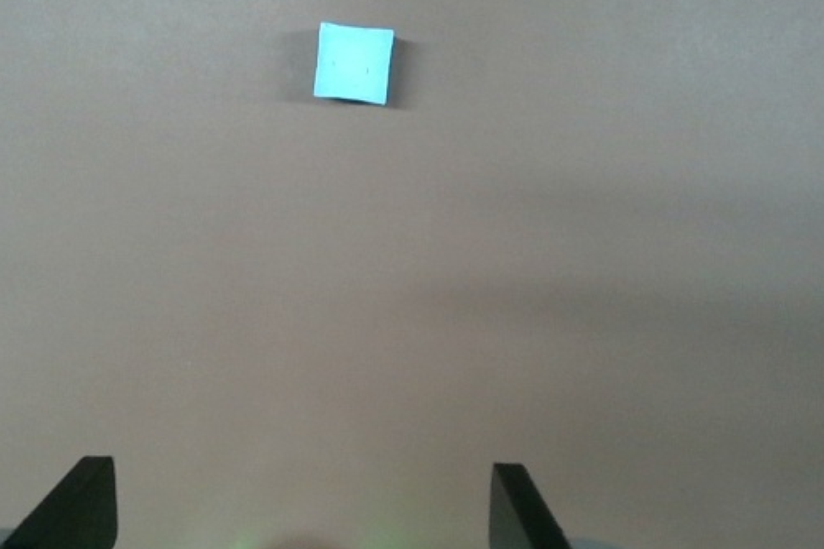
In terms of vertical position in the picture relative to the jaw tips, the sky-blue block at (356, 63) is further up.
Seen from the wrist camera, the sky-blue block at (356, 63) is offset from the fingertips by 2.0 centimetres to the right.
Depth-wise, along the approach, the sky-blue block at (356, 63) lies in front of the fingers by 37.8 centimetres.
